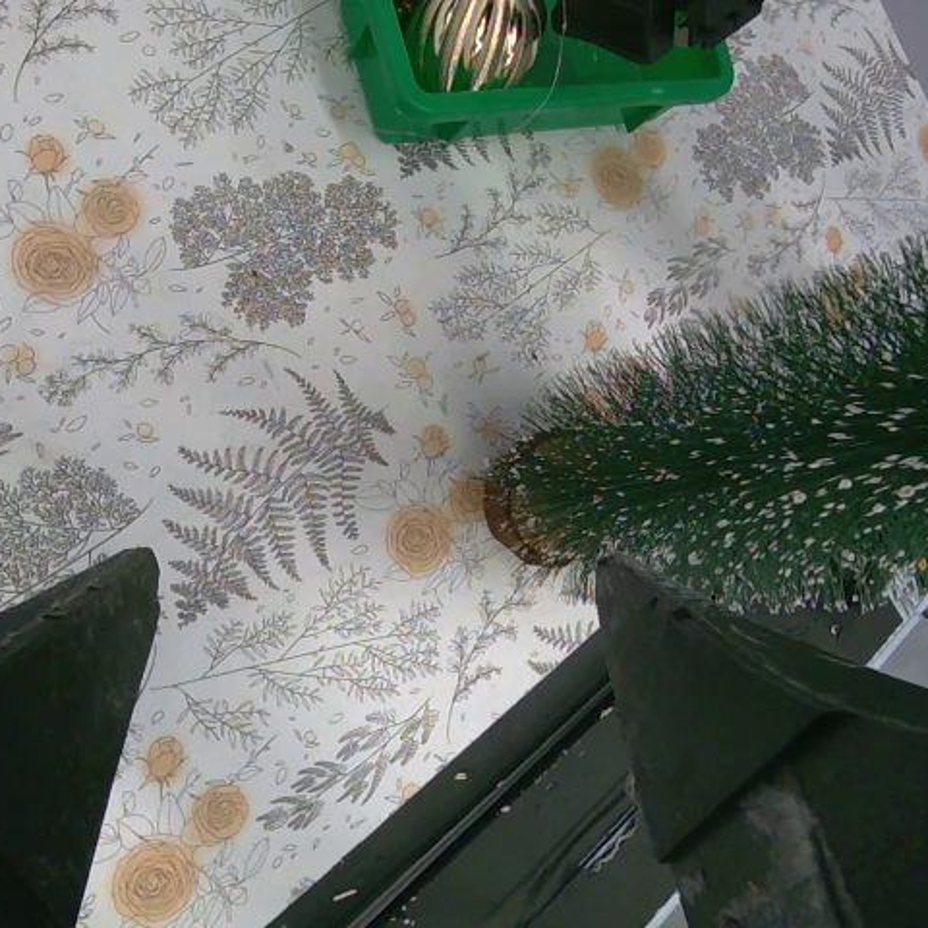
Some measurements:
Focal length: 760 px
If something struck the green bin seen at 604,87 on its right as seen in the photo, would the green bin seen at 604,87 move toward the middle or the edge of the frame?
The middle.
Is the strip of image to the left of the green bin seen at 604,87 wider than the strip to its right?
Yes.
